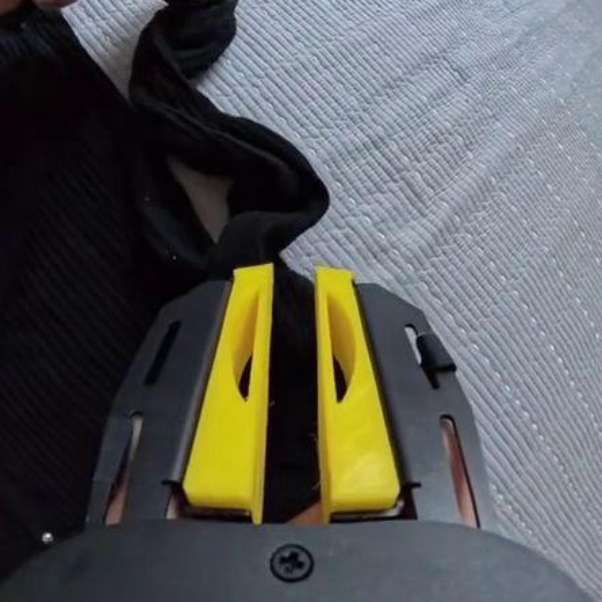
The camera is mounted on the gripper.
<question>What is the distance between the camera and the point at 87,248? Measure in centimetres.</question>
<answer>18.9 cm</answer>
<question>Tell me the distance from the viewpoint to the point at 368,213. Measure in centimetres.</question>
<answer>24.4 cm</answer>
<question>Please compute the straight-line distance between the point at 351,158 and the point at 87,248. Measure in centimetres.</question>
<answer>17.7 cm</answer>
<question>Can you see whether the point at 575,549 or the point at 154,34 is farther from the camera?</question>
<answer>the point at 575,549</answer>
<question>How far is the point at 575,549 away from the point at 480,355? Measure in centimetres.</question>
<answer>24.3 cm</answer>
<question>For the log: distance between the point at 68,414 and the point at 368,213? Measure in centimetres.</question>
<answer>21.8 cm</answer>
